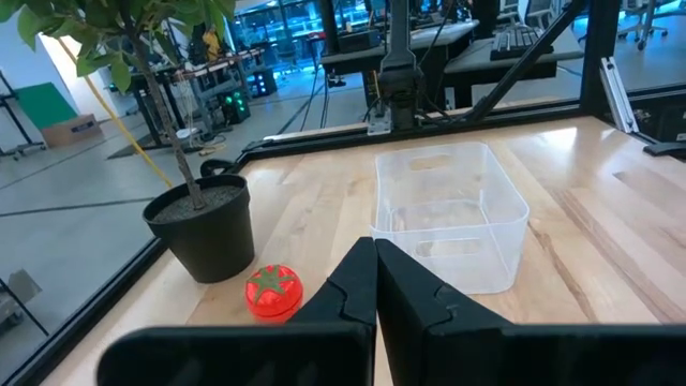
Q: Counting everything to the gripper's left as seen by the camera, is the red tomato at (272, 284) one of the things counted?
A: yes
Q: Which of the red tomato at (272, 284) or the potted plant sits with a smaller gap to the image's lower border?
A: the red tomato
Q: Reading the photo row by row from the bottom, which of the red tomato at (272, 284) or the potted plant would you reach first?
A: the red tomato
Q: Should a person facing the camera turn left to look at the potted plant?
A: no
